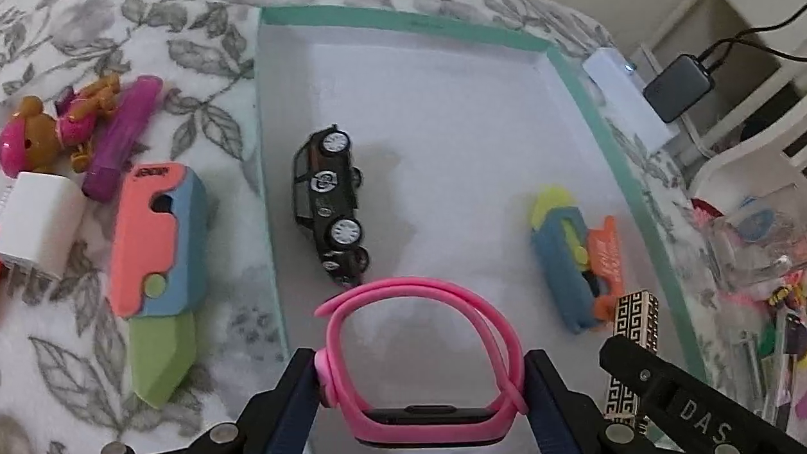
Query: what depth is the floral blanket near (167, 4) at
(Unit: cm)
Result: 20.5
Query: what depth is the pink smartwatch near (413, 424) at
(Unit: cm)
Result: 10.3
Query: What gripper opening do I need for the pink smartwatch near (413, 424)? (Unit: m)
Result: 0.060
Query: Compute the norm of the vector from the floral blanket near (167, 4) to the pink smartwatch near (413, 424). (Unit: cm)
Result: 31.6
